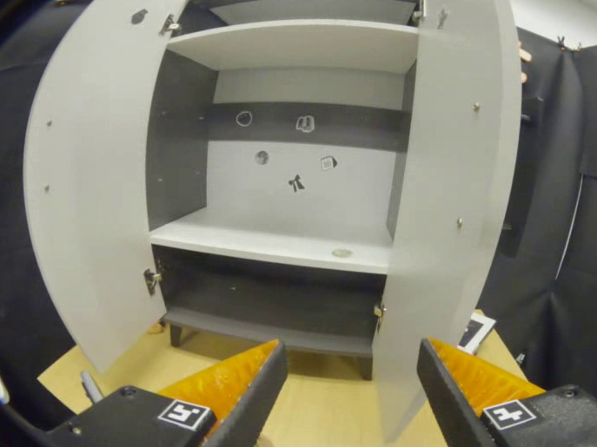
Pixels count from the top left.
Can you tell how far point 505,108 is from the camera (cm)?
11.9 centimetres.
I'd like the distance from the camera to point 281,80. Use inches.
22.5 inches.
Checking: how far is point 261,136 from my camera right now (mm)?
617 millimetres.
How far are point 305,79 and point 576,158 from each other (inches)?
41.0 inches.
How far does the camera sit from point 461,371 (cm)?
9.1 centimetres.
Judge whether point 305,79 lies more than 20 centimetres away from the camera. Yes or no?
Yes.
